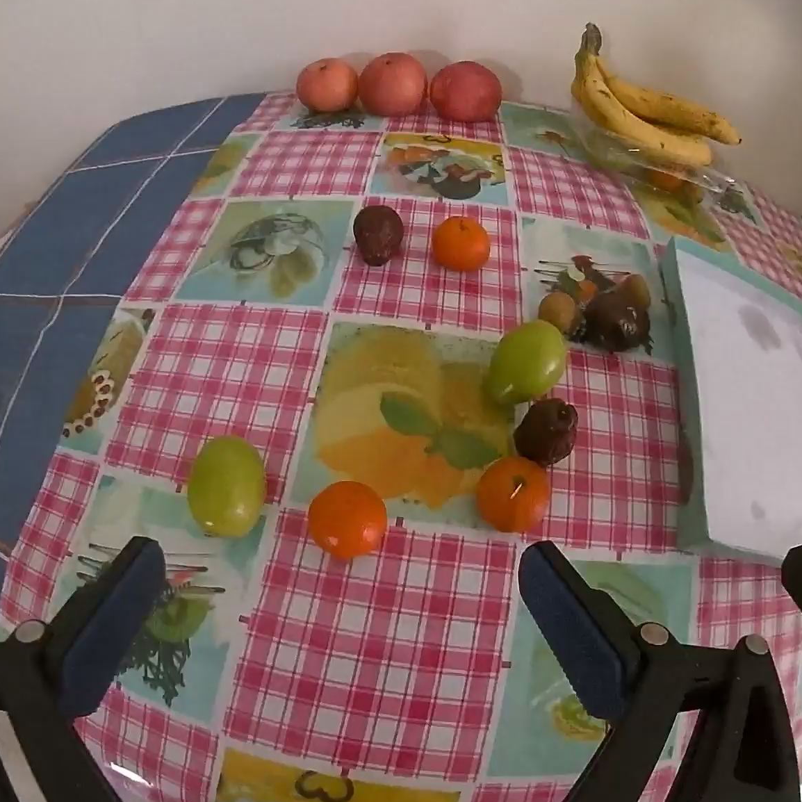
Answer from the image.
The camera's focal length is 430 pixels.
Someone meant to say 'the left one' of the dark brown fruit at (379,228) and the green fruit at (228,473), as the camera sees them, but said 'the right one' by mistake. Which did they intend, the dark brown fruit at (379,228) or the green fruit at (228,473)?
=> the green fruit
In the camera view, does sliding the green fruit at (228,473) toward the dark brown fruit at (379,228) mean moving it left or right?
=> right
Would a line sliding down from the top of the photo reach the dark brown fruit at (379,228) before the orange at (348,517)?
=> yes
